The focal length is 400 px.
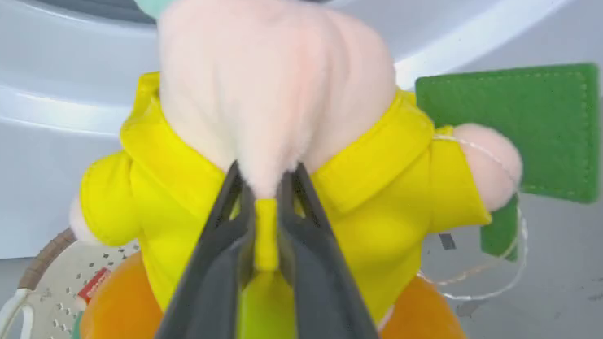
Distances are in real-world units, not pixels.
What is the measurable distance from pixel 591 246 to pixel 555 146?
0.548 m

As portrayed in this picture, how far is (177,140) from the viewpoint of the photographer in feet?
0.359

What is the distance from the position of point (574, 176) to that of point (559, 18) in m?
0.159

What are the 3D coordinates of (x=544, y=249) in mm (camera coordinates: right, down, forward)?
(313, 104, 532)

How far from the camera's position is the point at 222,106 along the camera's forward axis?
0.323ft

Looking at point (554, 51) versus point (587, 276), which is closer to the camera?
point (554, 51)

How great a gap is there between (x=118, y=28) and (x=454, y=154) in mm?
186

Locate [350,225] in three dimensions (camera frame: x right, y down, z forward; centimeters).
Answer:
(1.2, 1.5, 10.6)

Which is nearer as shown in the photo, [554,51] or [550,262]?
[554,51]

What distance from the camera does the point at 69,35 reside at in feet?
0.666

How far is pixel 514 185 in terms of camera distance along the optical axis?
0.375 ft

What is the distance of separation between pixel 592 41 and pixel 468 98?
0.605 feet

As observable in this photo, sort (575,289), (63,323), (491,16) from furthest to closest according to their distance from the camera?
1. (575,289)
2. (63,323)
3. (491,16)

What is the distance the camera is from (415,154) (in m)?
0.107

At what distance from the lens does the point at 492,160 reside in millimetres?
111

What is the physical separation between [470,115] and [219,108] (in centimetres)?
7.7

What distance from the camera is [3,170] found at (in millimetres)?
264

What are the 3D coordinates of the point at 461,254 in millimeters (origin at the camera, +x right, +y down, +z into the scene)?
(198, 106, 513)

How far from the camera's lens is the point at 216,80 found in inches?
3.86

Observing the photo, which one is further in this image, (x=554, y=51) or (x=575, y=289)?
(x=575, y=289)

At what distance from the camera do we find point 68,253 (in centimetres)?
29.9

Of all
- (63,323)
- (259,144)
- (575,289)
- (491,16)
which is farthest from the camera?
(575,289)

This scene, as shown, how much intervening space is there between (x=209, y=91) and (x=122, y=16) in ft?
0.446
